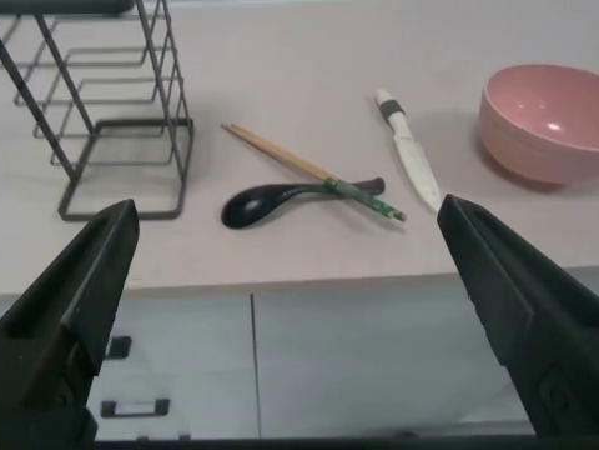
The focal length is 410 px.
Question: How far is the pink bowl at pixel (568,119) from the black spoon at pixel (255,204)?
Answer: Somewhere around 36.0 cm.

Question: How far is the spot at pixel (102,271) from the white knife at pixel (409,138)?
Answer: Somewhere around 42.2 cm.

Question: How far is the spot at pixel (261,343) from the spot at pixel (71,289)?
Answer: Somewhere around 40.1 cm.

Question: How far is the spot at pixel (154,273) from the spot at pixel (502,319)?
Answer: Somewhere around 28.7 cm.

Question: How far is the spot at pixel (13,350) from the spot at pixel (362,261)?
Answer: Somewhere around 30.7 cm.

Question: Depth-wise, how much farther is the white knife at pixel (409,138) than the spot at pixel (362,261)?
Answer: 11.0 cm behind.

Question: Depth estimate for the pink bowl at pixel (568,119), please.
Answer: It's 47.0 cm away.

